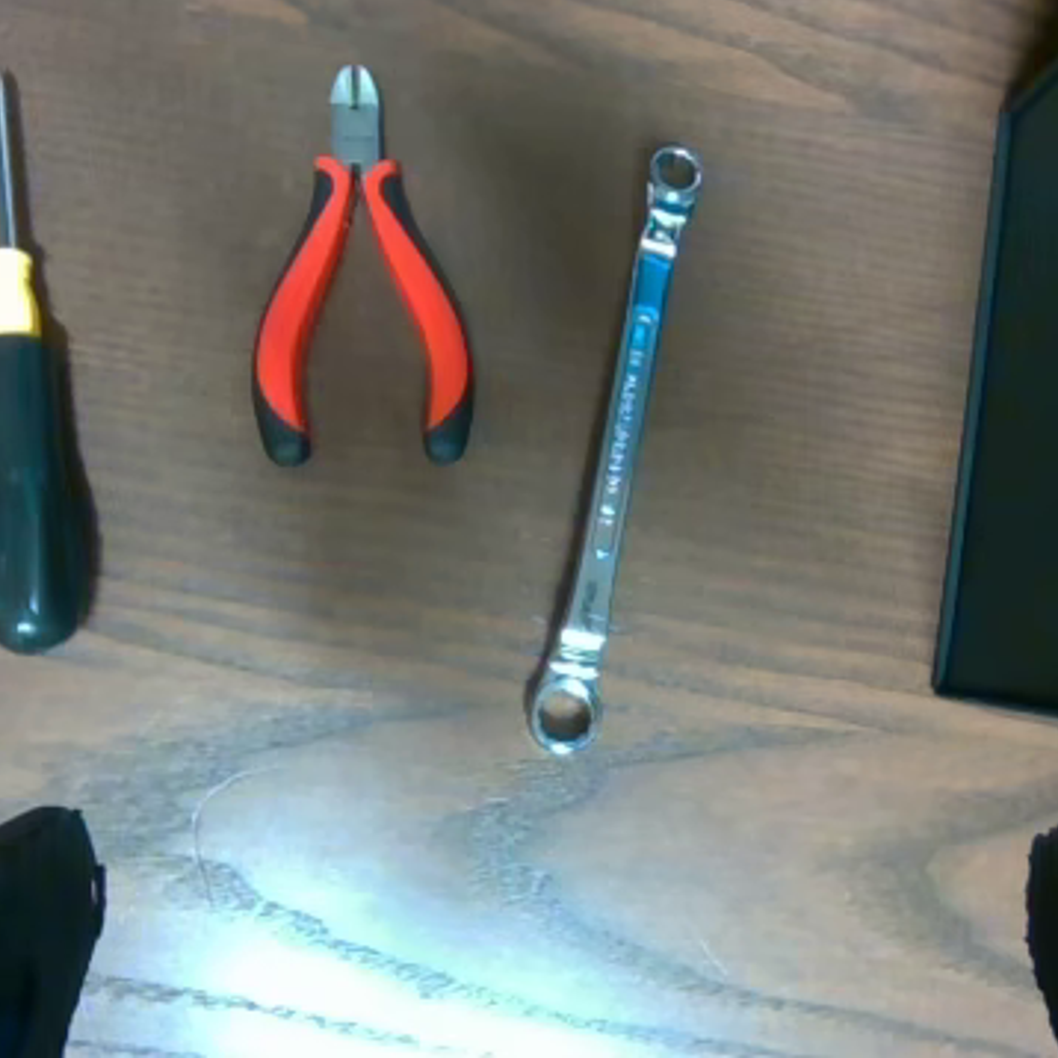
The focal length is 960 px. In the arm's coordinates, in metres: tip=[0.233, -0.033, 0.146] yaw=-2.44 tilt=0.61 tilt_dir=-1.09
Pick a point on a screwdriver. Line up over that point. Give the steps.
Screwdriver: pixel (33, 500)
Going straight down, the gripper lands at: (472, 739)
Gap right in the picture ≈ -0.104 m
Gap up in the picture ≈ 0.055 m
Picture right, in the arm's axes = (cos(yaw), sin(yaw)) = (cos(-2.44), sin(-2.44)) = (-0.764, -0.645)
Picture up, in the arm's axes = (-sin(yaw), cos(yaw)) = (0.645, -0.764)
Move = gap right · picture right + gap up · picture up = -0.104 · (-0.764, -0.645) + 0.055 · (0.645, -0.764) = (0.115, 0.025) m
New position = tip + move = (0.233, -0.033) + (0.115, 0.025) = (0.348, -0.008) m
Distance to move = √(0.115² + 0.025²) = 0.118 m
Lined up before the move (within 0.02 m)? 0.118 ≥ 0.02, so no
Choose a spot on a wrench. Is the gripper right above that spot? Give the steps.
Wrench: pixel (565, 698)
Going straight down, the gripper lands at: (472, 739)
Gap right in the picture ≈ 0.025 m
Gap up in the picture ≈ 0.011 m
Picture right, in the arm's axes = (cos(yaw), sin(yaw)) = (cos(-2.44), sin(-2.44)) = (-0.764, -0.645)
Picture up, in the arm's axes = (-sin(yaw), cos(yaw)) = (0.645, -0.764)
Move = gap right · picture right + gap up · picture up = 0.025 · (-0.764, -0.645) + 0.011 · (0.645, -0.764) = (-0.012, -0.025) m
New position = tip + move = (0.233, -0.033) + (-0.012, -0.025) = (0.221, -0.058) m
Distance to move = √((-0.012)² + (-0.025)²) = 0.028 m
Lined up (within 0.02 m)? 0.028 ≥ 0.02, so no
